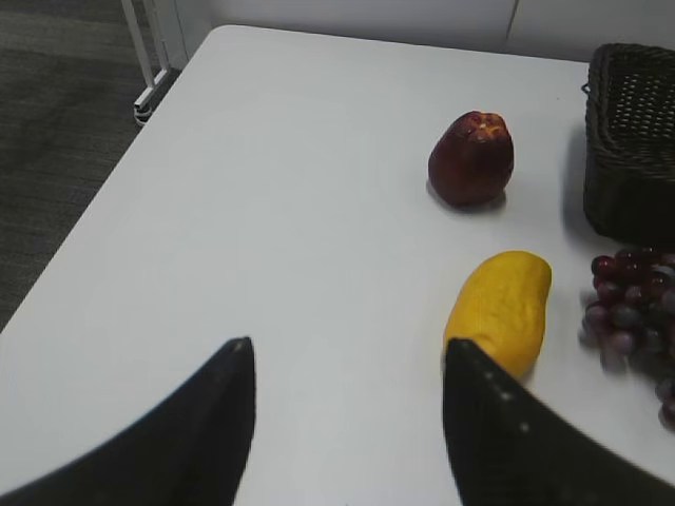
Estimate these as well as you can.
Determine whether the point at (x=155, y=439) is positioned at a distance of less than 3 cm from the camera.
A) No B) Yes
A
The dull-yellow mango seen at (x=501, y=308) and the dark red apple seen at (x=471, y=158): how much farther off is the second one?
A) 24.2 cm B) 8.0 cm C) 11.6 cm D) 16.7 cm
B
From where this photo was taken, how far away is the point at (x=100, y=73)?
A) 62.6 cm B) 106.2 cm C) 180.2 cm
C
